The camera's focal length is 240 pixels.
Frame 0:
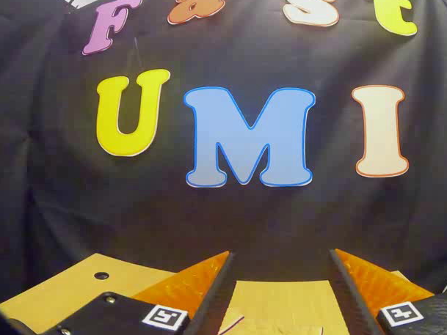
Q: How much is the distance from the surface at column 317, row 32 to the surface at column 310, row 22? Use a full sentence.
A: The surface at column 317, row 32 and the surface at column 310, row 22 sit about 5.6cm from each other.
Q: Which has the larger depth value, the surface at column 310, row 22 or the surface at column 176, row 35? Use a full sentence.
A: Depth comparison of the surface at column 310, row 22 and the surface at column 176, row 35: the farther is the surface at column 176, row 35.
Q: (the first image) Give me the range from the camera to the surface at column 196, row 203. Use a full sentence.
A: From the lens, the surface at column 196, row 203 is about 68.2cm away.
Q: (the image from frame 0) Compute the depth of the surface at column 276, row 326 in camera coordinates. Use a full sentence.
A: Along the camera's viewing axis, the surface at column 276, row 326 is 42.1cm out.
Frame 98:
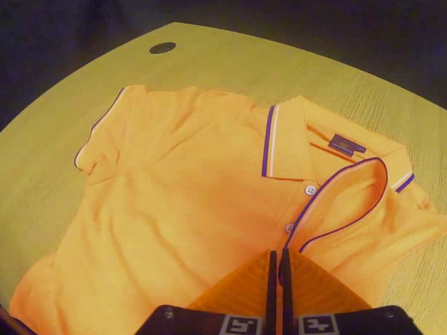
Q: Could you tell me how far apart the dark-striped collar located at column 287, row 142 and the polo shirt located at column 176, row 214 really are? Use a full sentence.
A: Measured point to point, the dark-striped collar located at column 287, row 142 and the polo shirt located at column 176, row 214 are 13.0cm apart.
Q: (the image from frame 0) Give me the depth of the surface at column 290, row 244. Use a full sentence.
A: The surface at column 290, row 244 is at a depth of 63.4cm.
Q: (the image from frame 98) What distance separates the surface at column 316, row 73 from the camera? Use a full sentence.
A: From the look of it, the surface at column 316, row 73 is 32.8cm from the camera.
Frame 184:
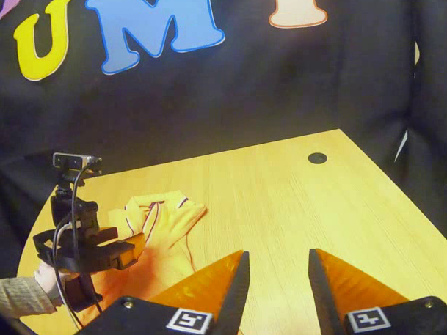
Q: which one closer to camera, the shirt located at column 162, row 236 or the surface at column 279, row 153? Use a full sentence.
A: Of the shirt located at column 162, row 236 and the surface at column 279, row 153, nearest the camera position is the shirt located at column 162, row 236.
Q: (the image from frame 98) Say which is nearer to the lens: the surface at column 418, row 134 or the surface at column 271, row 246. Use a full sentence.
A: Between the surface at column 418, row 134 and the surface at column 271, row 246, the one closer to the camera is the surface at column 271, row 246.
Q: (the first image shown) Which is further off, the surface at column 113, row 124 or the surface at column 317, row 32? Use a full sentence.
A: When the surface at column 113, row 124 and the surface at column 317, row 32 are compared by camera distance, the farther is the surface at column 113, row 124.
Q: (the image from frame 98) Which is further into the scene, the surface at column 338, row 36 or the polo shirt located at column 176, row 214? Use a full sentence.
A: Between the surface at column 338, row 36 and the polo shirt located at column 176, row 214, the object deeper in the scene is the surface at column 338, row 36.
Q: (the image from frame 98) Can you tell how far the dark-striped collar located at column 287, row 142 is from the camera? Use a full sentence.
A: The z-distance from the camera to the dark-striped collar located at column 287, row 142 is 22.2cm.
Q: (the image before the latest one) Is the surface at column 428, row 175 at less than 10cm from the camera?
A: No
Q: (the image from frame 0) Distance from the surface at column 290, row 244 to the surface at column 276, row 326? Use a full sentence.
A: The surface at column 276, row 326 and the surface at column 290, row 244 sit about 28.6cm from each other.
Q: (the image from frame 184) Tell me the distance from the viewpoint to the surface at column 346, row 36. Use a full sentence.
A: From the lens, the surface at column 346, row 36 is about 50.6cm away.
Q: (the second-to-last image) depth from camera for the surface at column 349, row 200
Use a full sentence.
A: The range from the camera to the surface at column 349, row 200 is 17.6cm.
